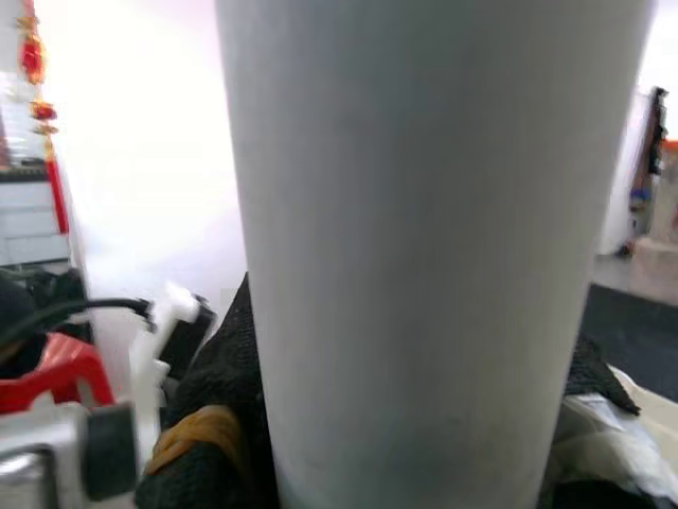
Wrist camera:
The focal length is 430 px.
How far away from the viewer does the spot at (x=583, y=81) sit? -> Close to 4.4 centimetres.
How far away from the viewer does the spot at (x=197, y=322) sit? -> Close to 20.0 centimetres.
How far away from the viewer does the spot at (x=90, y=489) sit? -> Close to 18.7 centimetres.
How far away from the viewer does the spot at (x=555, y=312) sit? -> Close to 5.4 centimetres.
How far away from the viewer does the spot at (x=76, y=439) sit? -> Close to 19.0 centimetres.
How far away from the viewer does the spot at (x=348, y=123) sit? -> Close to 4.4 centimetres.
